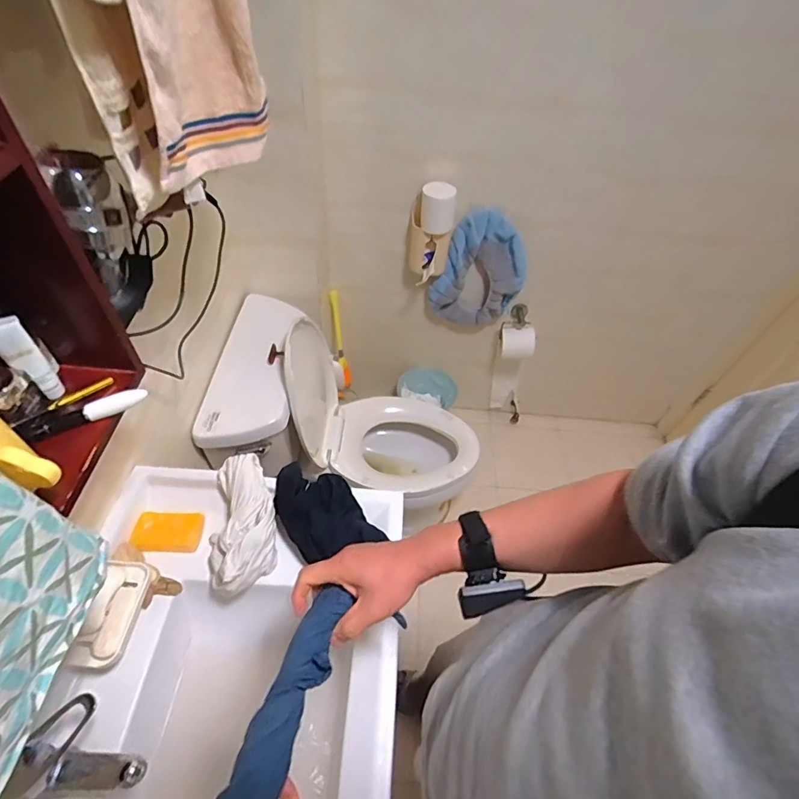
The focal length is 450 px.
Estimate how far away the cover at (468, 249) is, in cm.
143.0
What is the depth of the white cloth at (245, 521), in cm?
74.7
